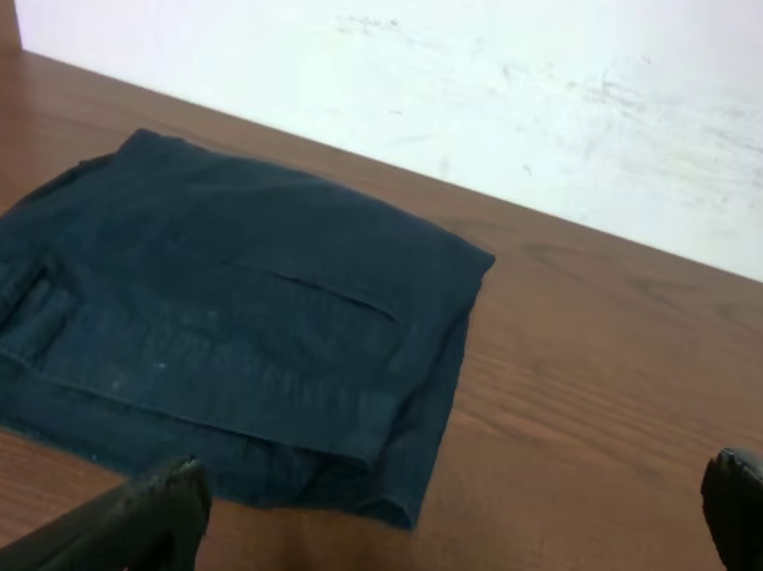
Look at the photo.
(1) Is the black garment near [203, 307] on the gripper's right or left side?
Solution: left
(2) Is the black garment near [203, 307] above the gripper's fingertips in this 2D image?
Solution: yes
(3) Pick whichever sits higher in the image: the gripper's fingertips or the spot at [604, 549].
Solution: the gripper's fingertips
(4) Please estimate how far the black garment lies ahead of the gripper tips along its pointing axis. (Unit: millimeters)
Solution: 169
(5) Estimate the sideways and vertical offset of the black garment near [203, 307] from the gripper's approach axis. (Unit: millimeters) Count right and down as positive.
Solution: -131, 54
